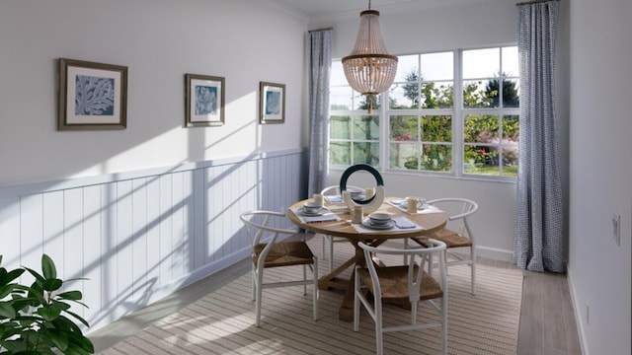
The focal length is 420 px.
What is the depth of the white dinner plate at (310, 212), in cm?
314.3
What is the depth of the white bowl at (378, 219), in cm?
283.8
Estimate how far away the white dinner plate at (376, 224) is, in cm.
282.2
